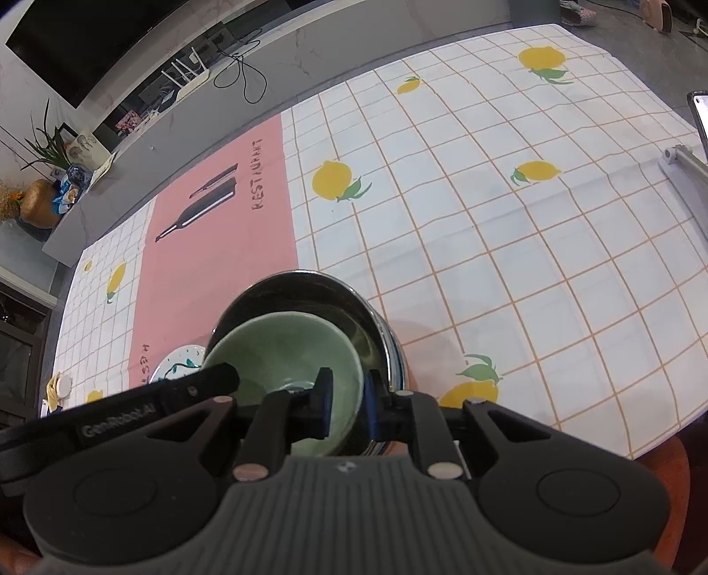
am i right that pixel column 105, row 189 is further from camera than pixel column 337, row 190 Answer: Yep.
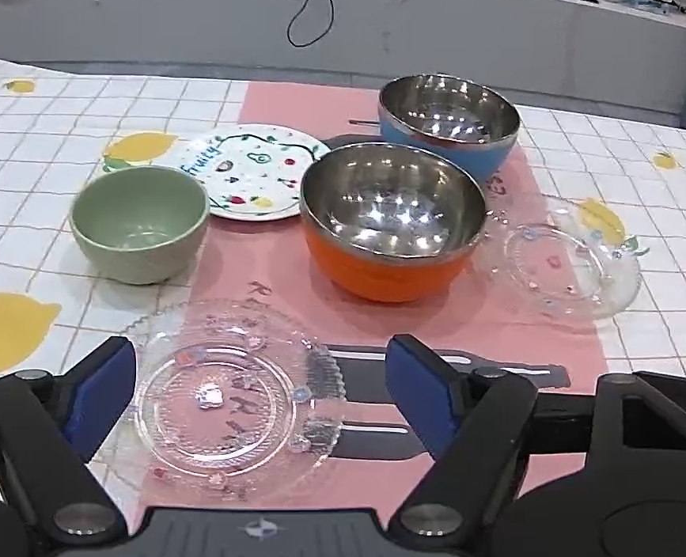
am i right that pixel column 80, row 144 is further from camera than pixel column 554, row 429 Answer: Yep.
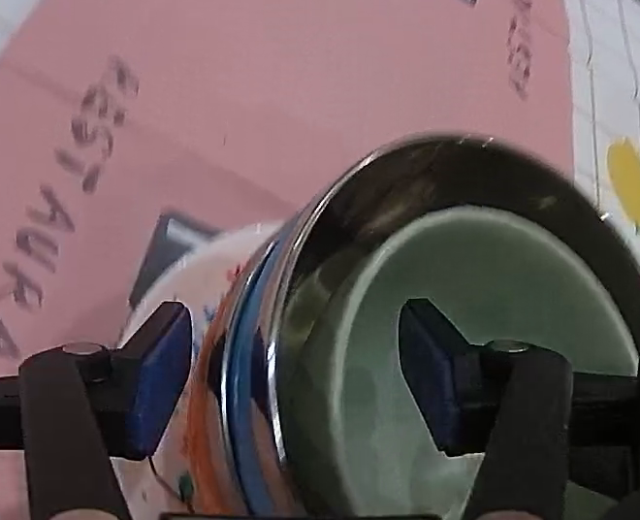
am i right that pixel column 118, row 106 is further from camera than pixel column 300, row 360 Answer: Yep.
